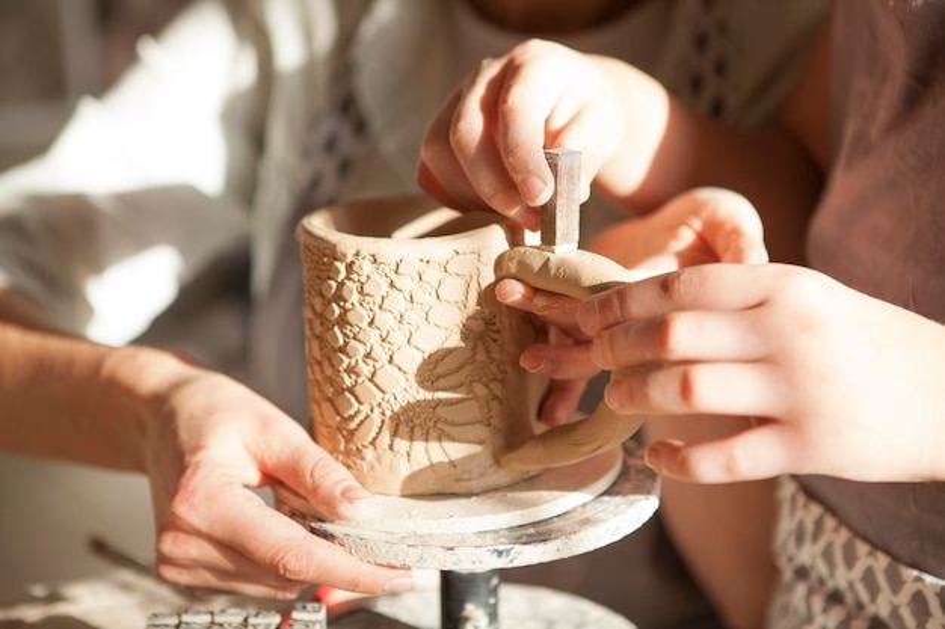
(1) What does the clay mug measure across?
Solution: 87 millimeters
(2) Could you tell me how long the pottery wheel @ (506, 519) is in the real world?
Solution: 129 millimeters
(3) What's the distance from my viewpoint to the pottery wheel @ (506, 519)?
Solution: 639 millimeters
